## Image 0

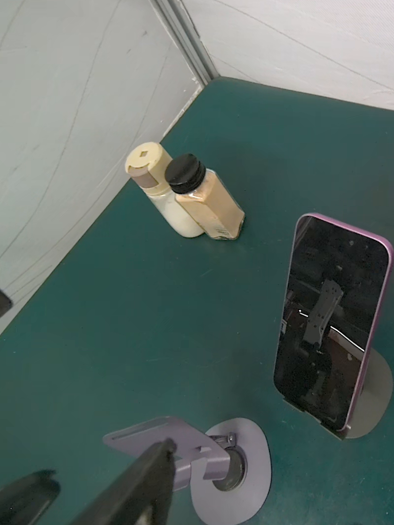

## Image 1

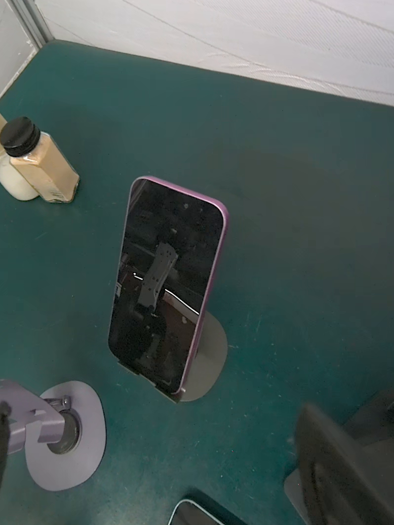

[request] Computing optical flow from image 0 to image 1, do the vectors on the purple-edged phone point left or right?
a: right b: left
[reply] b
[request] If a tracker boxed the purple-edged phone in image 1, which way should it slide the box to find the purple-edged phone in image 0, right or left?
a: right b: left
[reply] a
